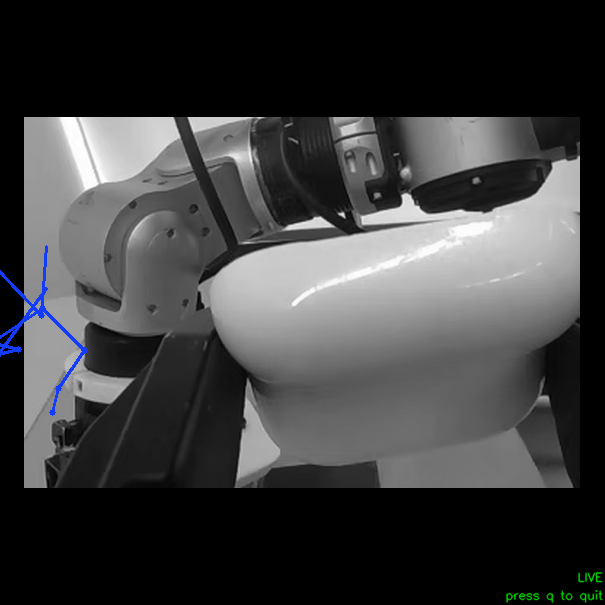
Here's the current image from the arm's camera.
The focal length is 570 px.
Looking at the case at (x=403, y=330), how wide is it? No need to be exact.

0.05 m

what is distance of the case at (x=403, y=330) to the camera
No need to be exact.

0.08 m

